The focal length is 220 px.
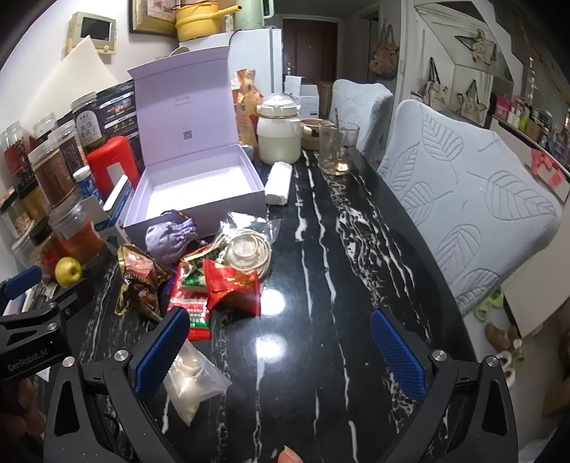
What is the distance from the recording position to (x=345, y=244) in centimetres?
30.9

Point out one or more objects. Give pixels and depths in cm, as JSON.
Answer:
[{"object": "glossy table", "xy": [321, 285], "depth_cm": 26.1}]

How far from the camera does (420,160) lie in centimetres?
38.1

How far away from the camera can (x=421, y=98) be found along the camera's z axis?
130.7 cm

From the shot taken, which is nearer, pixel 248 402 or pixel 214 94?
pixel 248 402

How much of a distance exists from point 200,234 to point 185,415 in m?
0.247

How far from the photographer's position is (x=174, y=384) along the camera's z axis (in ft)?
0.466

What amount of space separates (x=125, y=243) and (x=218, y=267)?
0.196 m

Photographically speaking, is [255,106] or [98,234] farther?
[255,106]

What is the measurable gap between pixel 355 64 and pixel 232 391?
12.279 ft

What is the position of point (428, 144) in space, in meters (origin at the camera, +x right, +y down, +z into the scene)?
(0.316, -0.211, 0.355)

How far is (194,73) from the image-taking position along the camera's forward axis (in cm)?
35.0

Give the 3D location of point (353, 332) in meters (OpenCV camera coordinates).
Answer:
(0.079, 0.097, 0.216)

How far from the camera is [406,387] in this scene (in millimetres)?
61

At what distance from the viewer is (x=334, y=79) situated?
2.929m

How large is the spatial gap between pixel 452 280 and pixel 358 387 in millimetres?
254

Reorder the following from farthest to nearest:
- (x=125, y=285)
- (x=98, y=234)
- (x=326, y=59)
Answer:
(x=326, y=59) → (x=98, y=234) → (x=125, y=285)

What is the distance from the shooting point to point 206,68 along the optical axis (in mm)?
353
